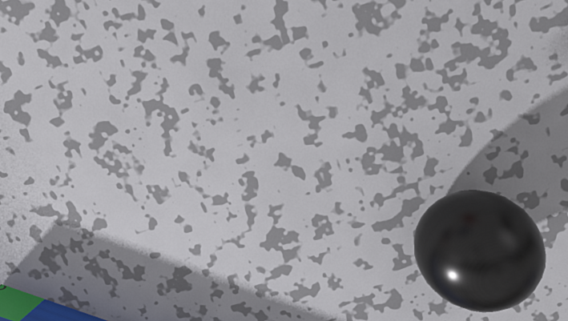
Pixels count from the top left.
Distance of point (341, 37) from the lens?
14.1 cm

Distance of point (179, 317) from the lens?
17.7 cm

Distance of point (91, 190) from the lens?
16.4 cm

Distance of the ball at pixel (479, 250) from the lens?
11.6 cm

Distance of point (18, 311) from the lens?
16.7 cm

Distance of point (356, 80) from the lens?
14.5 cm

